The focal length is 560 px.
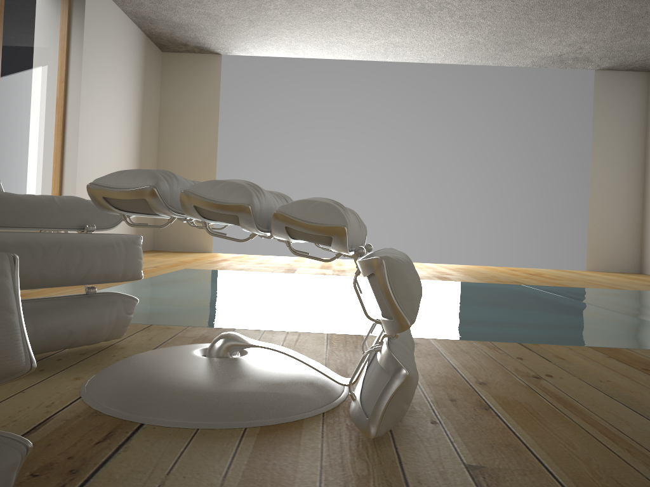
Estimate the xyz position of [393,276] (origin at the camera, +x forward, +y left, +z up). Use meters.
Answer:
(0.89, -0.11, -0.08)

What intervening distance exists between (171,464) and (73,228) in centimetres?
83

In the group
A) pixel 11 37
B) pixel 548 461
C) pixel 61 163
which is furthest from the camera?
pixel 61 163

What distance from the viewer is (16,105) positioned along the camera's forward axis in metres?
4.14

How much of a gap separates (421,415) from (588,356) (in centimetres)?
86

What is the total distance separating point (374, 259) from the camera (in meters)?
0.89

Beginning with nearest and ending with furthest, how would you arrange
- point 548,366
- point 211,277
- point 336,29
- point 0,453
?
point 0,453 < point 548,366 < point 211,277 < point 336,29

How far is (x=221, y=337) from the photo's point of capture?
118cm

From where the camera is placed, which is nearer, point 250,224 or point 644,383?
point 250,224

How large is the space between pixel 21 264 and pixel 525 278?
4.48 m

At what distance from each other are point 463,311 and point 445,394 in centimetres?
142

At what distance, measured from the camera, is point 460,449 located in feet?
2.92

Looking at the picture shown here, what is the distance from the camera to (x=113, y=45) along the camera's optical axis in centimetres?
548

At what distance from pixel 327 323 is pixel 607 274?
5300mm

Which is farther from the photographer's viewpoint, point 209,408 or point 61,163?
point 61,163

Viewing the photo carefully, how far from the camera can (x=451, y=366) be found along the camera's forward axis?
1.46 meters

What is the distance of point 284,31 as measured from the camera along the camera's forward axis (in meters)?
6.02

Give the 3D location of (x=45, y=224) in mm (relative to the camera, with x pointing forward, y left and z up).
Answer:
(1348, 670, 4)

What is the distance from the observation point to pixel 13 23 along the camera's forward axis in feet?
13.3

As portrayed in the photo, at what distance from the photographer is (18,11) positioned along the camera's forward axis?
411 cm

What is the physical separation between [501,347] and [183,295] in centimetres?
152

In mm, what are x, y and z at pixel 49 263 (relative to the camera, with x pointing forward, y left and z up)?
(1247, 611, -82)

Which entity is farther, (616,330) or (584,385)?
(616,330)
